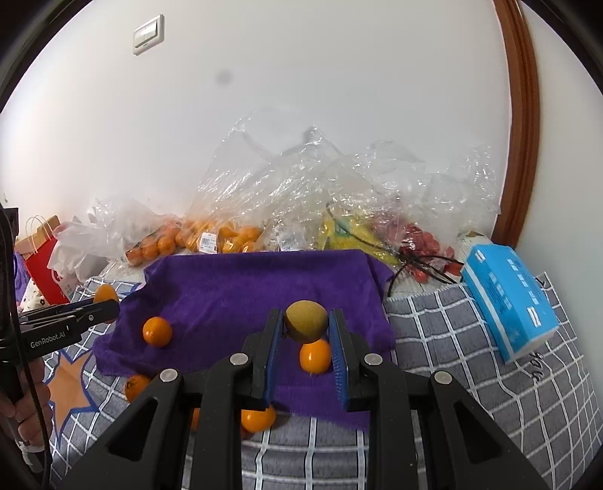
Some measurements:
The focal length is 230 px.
[request] Estimate the distance between the camera and the round yellow-green fruit.
[reply] The round yellow-green fruit sits 0.114 meters from the camera.
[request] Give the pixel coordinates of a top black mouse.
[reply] There isn't a top black mouse in this view.
[request] How much distance separates the camera from the bags at (339, 189)?
[reply] The depth of the bags at (339, 189) is 0.339 meters.
